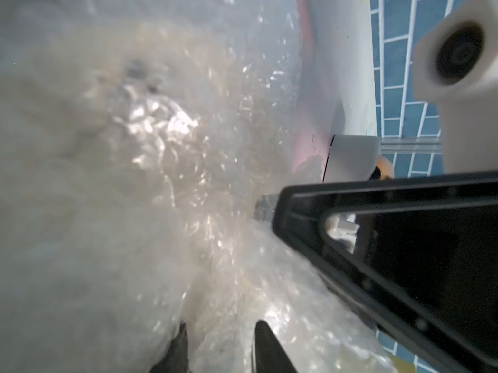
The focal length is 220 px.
Is the pointing axis of your fingers within 3 cm of the bubble wrap at (x=104, y=138)? Answer: No.
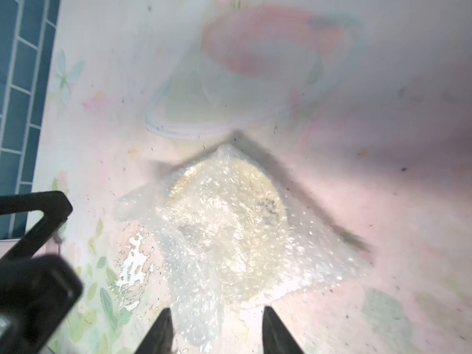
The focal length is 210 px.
Is the pointing axis of your fingers within 3 cm of the bubble wrap at (x=247, y=246)? Answer: No.
